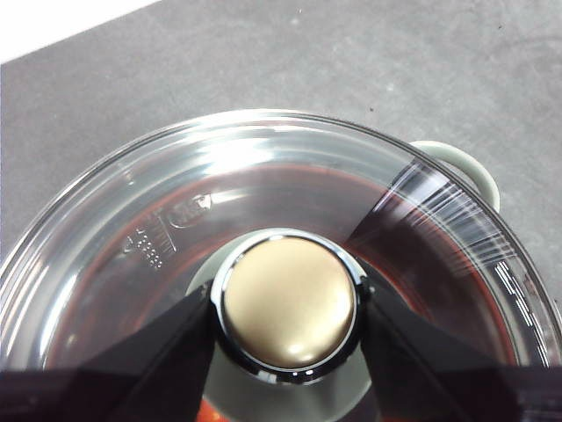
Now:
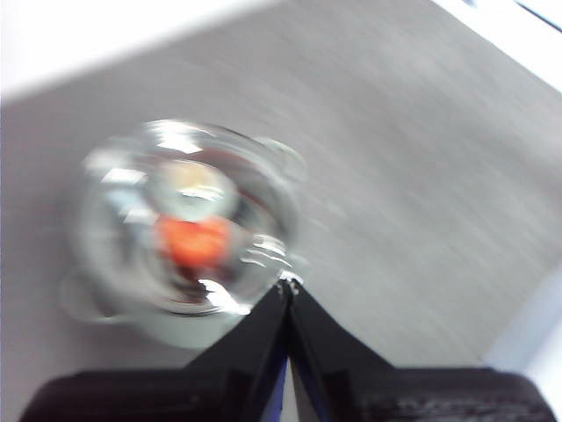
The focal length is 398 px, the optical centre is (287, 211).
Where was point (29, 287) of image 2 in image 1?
out of view
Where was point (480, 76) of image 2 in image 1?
out of view
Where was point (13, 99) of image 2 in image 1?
out of view
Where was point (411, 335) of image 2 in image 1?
out of view
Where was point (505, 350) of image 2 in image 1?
out of view
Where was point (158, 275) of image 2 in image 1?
out of view
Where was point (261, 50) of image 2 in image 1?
out of view
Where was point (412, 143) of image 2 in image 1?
out of view
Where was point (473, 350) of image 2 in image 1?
out of view
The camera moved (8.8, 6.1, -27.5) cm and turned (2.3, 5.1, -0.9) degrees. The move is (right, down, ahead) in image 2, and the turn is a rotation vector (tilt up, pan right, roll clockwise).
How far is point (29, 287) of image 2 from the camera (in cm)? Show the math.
Match in image 1: out of view, so can't triangulate
Estimated depth: about 52.6 cm
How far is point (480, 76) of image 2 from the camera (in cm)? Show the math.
Match in image 1: out of view, so can't triangulate
Estimated depth: about 83.5 cm
